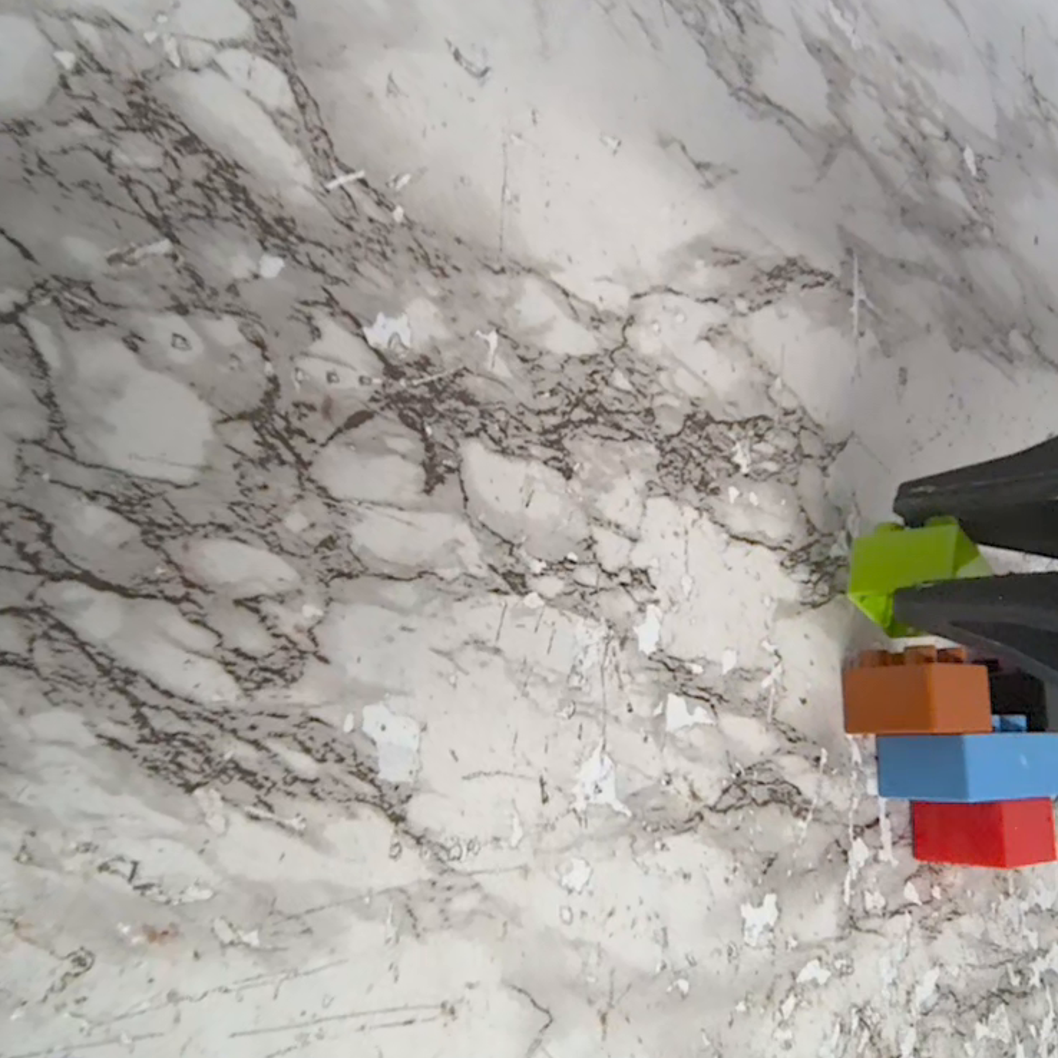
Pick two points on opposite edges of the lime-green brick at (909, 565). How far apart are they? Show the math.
True size ≈ 3.5 cm
Edges: (859, 608), (957, 527)
Size in the image = √((957 - 859)² + (608 - 527)²) = 127 px
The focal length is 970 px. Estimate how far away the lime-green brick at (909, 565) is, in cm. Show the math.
Distance from the camera = focal length × true size / size in the image = 970 × 3.5 / 127 = 26.7 cm
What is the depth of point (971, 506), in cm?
25.1
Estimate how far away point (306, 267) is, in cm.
22.1
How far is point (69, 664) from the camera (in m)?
0.183
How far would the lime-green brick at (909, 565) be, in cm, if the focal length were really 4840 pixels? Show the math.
Distance from the camera = focal length × true size / size in the image = 4840 × 3.5 / 127 = 133.4 cm
